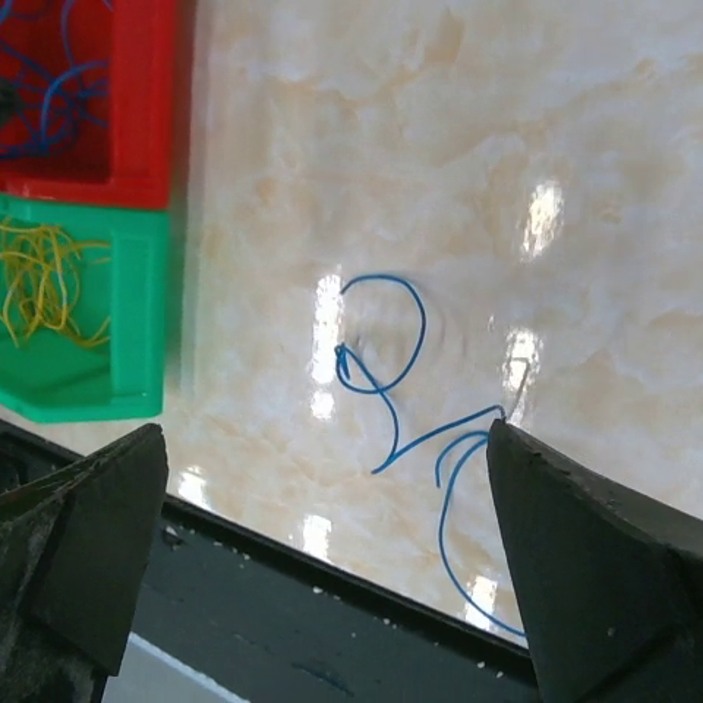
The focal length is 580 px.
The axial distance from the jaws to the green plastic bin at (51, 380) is 13 centimetres.
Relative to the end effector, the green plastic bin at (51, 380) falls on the left.
